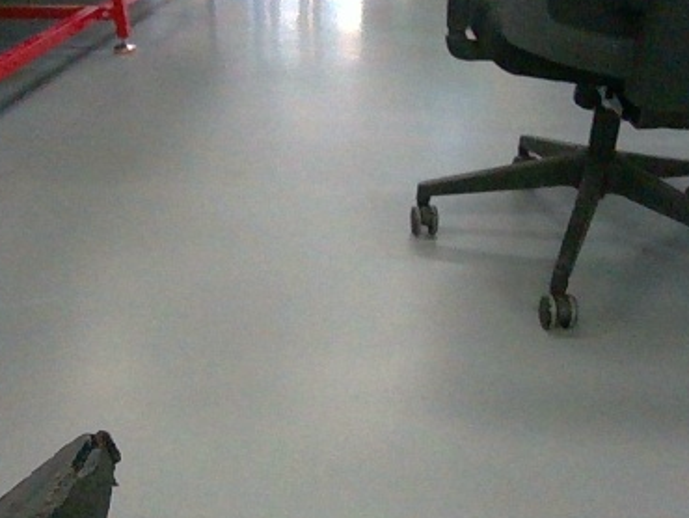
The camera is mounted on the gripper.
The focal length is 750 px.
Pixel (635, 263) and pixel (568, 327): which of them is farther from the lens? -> Pixel (635, 263)
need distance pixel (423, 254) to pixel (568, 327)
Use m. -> Around 0.32 metres
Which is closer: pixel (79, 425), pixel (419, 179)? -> Pixel (79, 425)
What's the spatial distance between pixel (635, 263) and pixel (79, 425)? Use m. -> Around 0.98 metres
